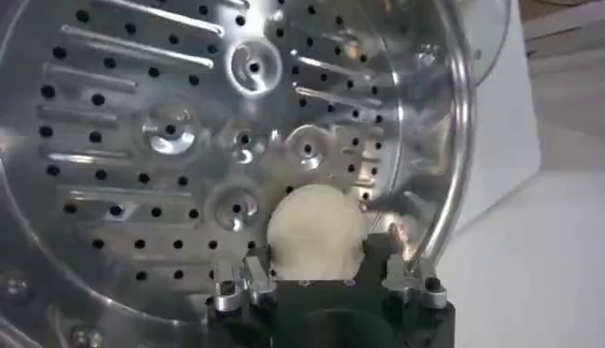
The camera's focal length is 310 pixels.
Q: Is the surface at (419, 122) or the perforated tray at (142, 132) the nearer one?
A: Between the surface at (419, 122) and the perforated tray at (142, 132), the one closer to the camera is the perforated tray at (142, 132).
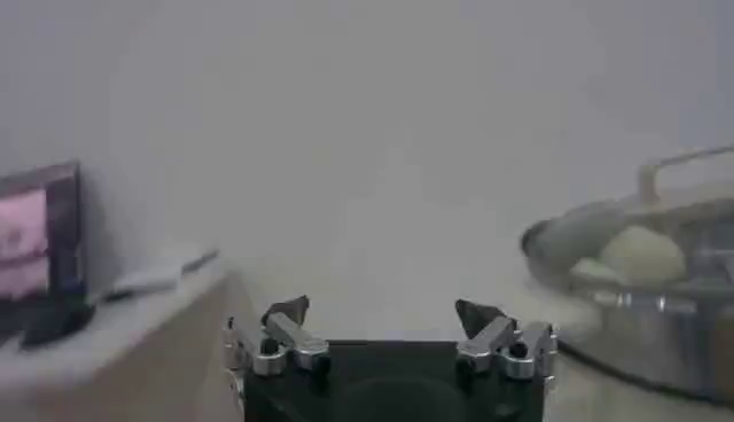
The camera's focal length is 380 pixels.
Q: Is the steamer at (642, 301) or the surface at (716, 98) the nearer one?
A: Between the steamer at (642, 301) and the surface at (716, 98), the one closer to the camera is the steamer at (642, 301).
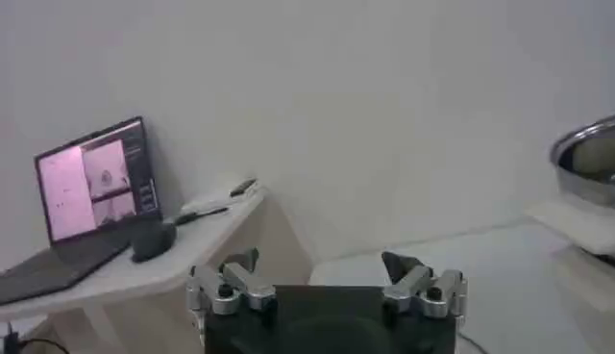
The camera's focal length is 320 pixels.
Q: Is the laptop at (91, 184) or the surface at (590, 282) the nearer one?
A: Between the laptop at (91, 184) and the surface at (590, 282), the one closer to the camera is the surface at (590, 282).
